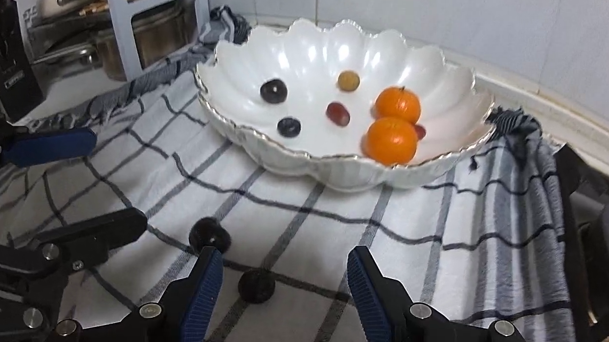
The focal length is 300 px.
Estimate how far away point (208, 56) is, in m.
0.42
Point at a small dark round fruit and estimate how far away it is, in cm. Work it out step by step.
Location: (257, 284)
Edge pixels: (237, 286), (275, 286)
Apparent size = 275 − 237 = 38 px
Physical size ≈ 2.3 cm
Distance = focal length × physical size ÷ apparent size = 300 × 2.3 ÷ 38 = 18.2 cm
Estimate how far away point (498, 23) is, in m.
0.28
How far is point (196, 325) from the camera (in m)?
0.08
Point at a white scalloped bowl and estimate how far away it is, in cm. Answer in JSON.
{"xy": [308, 56], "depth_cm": 36.3}
